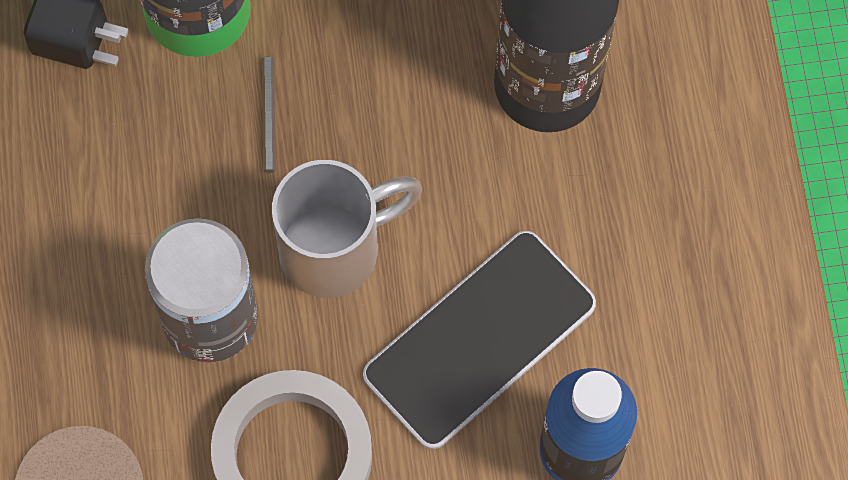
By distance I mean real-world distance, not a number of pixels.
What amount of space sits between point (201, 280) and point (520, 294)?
23.9cm

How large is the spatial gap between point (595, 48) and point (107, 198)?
14.31 inches

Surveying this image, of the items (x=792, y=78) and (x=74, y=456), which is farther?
(x=792, y=78)

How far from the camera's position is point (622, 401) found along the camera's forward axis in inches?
62.57

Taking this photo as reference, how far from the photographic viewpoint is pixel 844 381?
2663mm

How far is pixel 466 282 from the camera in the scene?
1733 millimetres

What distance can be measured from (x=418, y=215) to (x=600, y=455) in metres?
0.247

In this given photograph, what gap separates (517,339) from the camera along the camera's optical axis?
67.76 inches

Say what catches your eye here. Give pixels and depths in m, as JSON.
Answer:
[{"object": "bottle", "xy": [587, 426], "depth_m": 1.581}, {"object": "can", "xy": [202, 289], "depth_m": 1.612}]

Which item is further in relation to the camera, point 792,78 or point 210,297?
point 792,78

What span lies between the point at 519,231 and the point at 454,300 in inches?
2.75

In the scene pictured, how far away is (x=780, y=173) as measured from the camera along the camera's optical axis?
5.798ft

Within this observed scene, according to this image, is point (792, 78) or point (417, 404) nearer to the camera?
point (417, 404)

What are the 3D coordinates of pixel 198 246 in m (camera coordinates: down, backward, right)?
(0.004, -1.620, -0.145)

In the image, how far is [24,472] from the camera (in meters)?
1.695

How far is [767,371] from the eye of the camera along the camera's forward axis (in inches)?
67.87

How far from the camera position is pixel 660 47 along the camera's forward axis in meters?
1.795

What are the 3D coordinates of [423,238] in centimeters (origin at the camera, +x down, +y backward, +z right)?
(-0.1, -175.1, 0.0)
